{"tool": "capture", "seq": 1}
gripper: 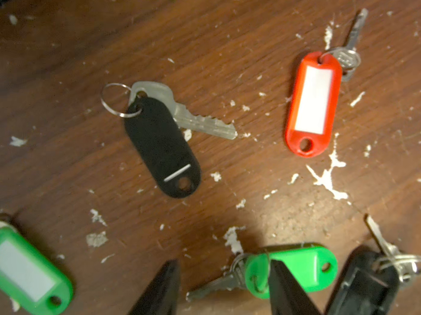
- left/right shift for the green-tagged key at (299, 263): 4 cm right
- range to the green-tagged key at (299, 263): 10 cm
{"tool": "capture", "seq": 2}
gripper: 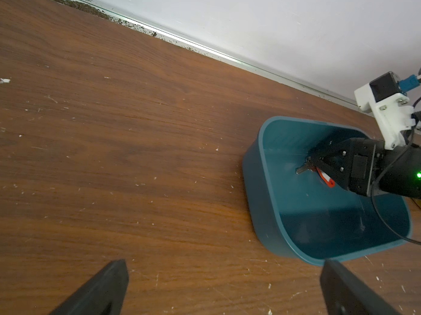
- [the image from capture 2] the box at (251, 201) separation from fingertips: 16 cm
